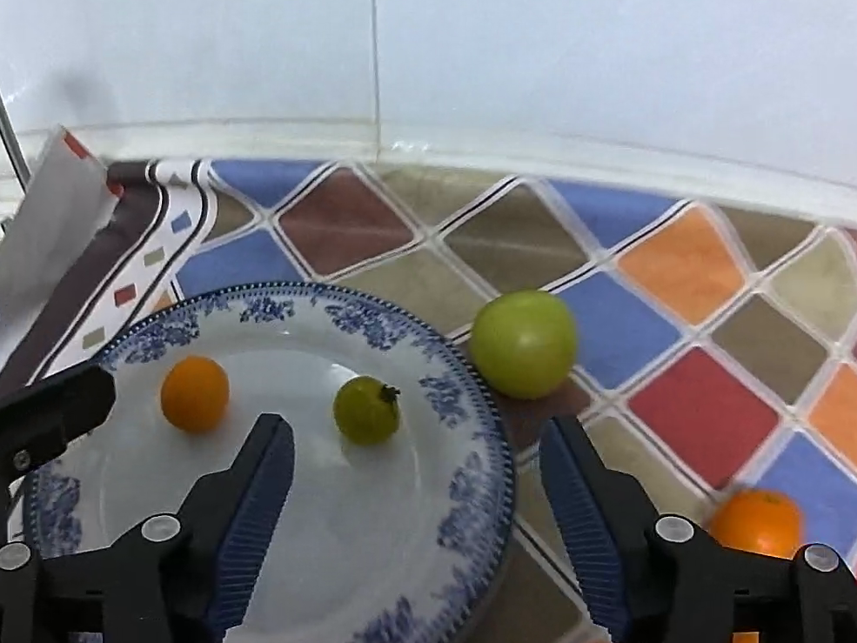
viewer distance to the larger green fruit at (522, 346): 22 centimeters
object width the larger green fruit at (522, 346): 5 centimeters
